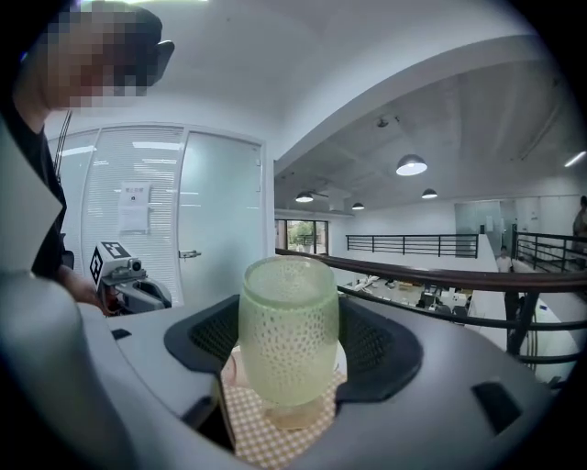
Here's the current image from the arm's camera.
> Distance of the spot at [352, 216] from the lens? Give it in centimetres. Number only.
718.1
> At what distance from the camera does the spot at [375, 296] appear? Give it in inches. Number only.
31.2
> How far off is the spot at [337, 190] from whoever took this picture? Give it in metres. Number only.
4.774
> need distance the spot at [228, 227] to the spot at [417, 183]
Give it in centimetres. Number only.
654.4
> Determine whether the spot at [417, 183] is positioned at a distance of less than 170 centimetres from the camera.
No.
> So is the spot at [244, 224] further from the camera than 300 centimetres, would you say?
No.
